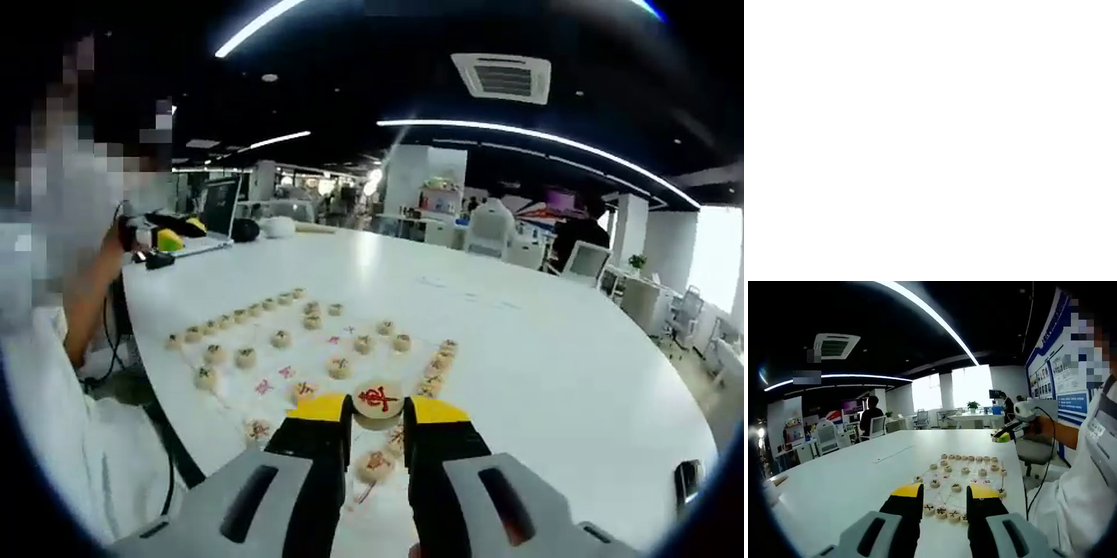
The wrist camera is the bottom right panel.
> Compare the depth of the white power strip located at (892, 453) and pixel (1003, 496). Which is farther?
The farther one is the white power strip located at (892, 453).
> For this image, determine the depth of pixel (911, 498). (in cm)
It's 7.9 cm away.
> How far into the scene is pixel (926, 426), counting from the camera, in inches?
Looks like 183.1 in.
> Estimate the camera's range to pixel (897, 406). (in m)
About 6.430 m from the camera.
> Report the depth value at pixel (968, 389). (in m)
It's about 4.692 m away.
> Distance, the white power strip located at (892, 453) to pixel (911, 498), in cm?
About 59.6 cm.
